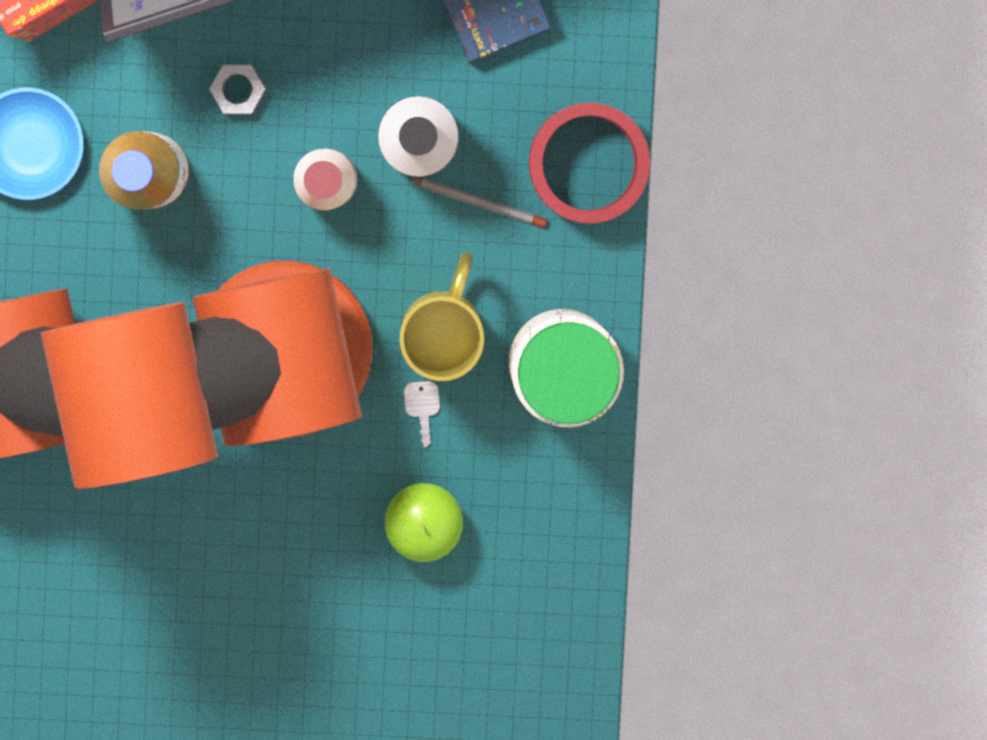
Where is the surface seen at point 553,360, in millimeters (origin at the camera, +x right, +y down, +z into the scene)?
(46, -7, 2526)

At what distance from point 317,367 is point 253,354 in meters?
0.054

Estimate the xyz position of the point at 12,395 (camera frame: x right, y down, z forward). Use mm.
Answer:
(-366, 19, 2508)

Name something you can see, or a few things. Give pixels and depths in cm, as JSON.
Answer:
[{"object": "bottle", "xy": [418, 136], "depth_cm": 252.0}, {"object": "bowl", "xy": [37, 144], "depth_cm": 265.2}]

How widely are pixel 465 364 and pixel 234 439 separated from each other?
0.210 metres

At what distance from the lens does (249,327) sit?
2.483 metres

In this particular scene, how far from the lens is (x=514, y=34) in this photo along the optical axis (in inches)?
103.46

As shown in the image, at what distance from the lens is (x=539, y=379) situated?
8.289 feet

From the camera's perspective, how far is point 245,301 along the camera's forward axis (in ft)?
8.142

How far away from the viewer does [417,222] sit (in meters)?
2.664

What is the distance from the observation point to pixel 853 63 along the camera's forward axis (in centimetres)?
338.8

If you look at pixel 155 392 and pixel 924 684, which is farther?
pixel 924 684

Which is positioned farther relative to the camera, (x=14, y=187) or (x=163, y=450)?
(x=14, y=187)

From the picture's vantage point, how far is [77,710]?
268.5cm

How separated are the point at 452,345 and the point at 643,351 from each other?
76.0 cm

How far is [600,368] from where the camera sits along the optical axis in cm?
252.7

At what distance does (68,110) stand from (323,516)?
386mm

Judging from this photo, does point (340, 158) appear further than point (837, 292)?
No
